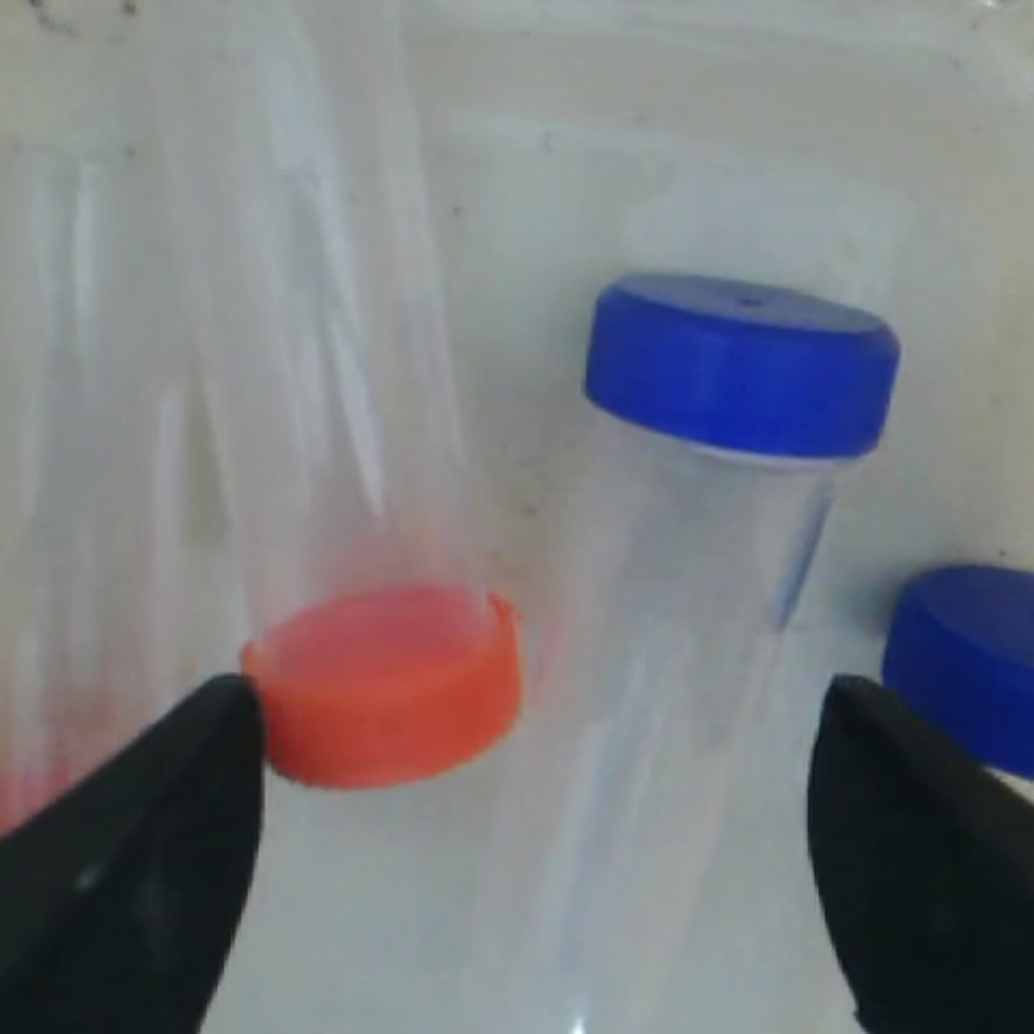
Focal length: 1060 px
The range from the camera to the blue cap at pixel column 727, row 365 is 11.8 cm.
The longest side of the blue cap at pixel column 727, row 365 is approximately 3.6 cm.
